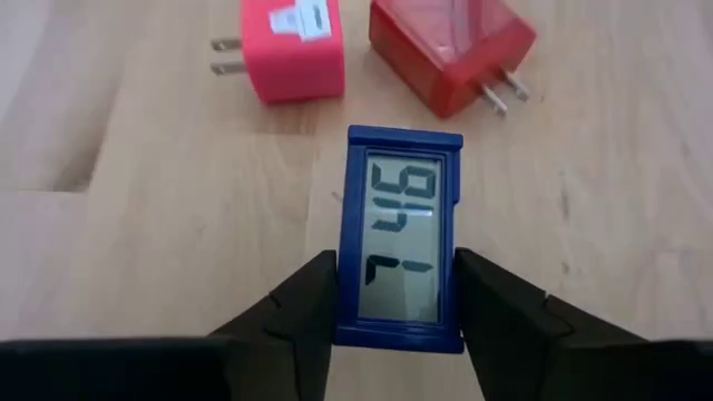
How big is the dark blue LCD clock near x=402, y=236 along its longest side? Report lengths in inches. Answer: 2.4 inches or so.
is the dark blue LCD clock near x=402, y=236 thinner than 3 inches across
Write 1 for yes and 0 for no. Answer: 1
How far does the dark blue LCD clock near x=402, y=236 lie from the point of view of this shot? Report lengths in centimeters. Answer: Around 10.1 centimeters.
